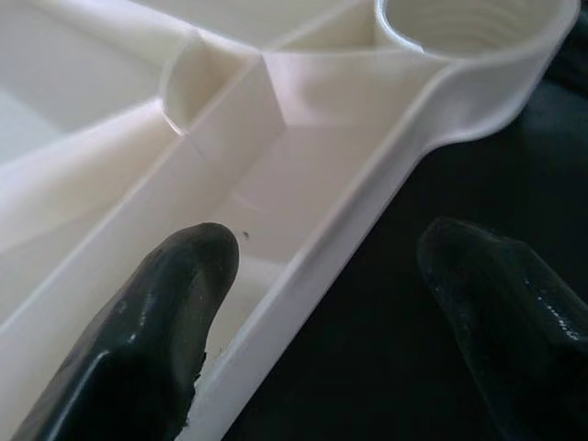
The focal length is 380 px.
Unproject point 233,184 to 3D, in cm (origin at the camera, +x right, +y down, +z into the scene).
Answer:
(-2.7, -1.5, 15.9)

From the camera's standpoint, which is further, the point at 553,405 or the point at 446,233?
the point at 446,233

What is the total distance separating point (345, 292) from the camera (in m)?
0.113

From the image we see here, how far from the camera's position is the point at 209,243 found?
0.085 meters

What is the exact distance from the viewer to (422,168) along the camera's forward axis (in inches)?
5.55

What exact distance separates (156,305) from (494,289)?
0.197ft

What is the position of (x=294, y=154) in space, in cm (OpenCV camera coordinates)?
(-0.1, -2.8, 16.1)

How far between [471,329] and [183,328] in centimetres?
5.7

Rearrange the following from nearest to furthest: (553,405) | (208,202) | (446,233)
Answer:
(553,405), (446,233), (208,202)

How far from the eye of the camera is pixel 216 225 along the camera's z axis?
9.7 cm

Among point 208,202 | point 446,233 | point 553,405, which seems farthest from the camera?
point 208,202

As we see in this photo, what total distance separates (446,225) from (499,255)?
2.2 centimetres

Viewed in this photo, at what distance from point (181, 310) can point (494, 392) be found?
6.0cm

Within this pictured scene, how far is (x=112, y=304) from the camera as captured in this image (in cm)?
6.0

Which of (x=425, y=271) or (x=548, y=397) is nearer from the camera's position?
(x=548, y=397)

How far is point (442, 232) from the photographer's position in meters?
0.091

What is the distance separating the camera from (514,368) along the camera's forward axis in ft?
0.210

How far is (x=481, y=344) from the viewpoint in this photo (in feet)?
0.238

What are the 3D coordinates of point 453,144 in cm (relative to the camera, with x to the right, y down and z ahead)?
(6.1, -3.0, 14.5)

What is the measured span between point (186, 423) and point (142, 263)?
0.033m

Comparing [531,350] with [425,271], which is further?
[425,271]

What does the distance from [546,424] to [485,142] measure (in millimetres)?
111

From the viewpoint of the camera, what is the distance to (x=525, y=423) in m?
0.063
